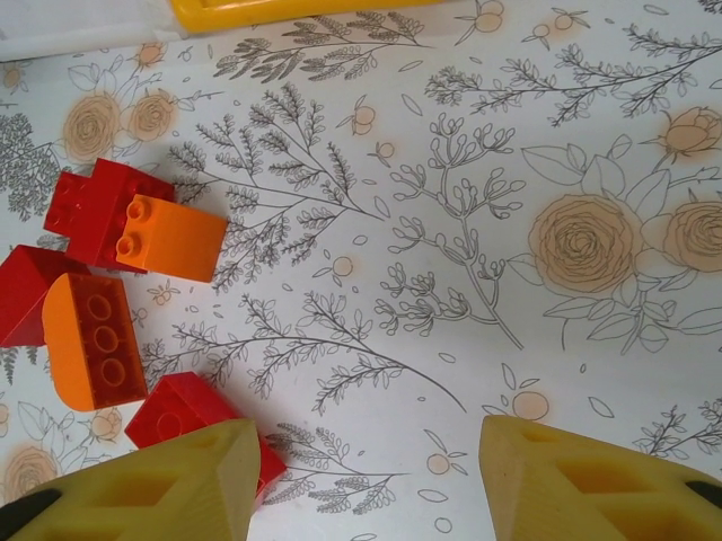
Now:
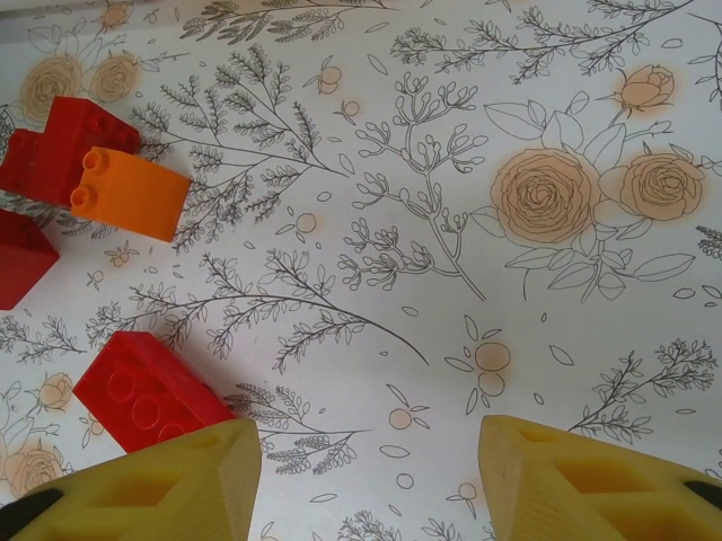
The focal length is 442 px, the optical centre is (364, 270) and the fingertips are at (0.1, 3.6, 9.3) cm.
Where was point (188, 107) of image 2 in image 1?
[224, 147]
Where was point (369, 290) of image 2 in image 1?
[406, 335]
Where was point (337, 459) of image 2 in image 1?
[377, 500]
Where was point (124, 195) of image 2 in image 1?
[166, 242]
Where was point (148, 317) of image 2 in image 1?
[191, 355]
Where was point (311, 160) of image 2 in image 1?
[347, 203]
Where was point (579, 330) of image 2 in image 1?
[619, 382]
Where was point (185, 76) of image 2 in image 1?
[220, 115]
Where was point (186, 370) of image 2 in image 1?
[228, 408]
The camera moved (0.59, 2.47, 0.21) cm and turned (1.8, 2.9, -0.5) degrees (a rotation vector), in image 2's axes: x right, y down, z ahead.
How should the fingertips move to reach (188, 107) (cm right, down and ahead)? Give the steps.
Match in image 1: (224, 147)
Lens distortion: small
Without the rotation = (224, 147) rotated by (-1.8, -2.9, 0.5) degrees = (201, 159)
Shift in y = 159 - 107 = 52 px
Pixels from centre = 159 - 270 = -111 px
Depth = (focal length × move down - pixels from centre × move ahead) / shift = (442 × 2.47 - (-111) × 0.21) / 52 = (1091.74 - (-23.31)) / 52 = 1115.05 / 52 = 21.4 cm
Right of the camera = (x - centre x) × depth / focal length = (188 - 364) × 21.4 / 442 = -8.5 cm
Down from the camera = (y - centre y) × depth / focal length = (107 - 270) × 21.4 / 442 = -7.9 cm
Offset = (right, down, depth) - fingertips = (-8.5, -7.9, 21.4) - (0.1, 3.6, 9.3) = (-8.6, -11.5, 12.1) cm
Between the fingers? no
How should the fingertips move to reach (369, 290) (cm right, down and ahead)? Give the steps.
Match in image 1: (406, 335)
Lens distortion: small
Without the rotation = (406, 335) rotated by (-1.8, -2.9, 0.5) degrees = (383, 349)
Shift in y = 349 - 290 = 59 px
Pixels from centre = 349 - 270 = 79 px
Depth = (focal length × move down - pixels from centre × move ahead) / shift = (442 × 2.47 - 79 × 0.21) / 59 = (1091.74 - 16.59) / 59 = 1075.15 / 59 = 18.2 cm
Right of the camera = (x - centre x) × depth / focal length = (369 - 364) × 18.2 / 442 = 0.2 cm
Down from the camera = (y - centre y) × depth / focal length = (290 - 270) × 18.2 / 442 = 0.8 cm
Offset = (right, down, depth) - fingertips = (0.2, 0.8, 18.2) - (0.1, 3.6, 9.3) = (0.1, -2.8, 8.9) cm
Between the fingers? no
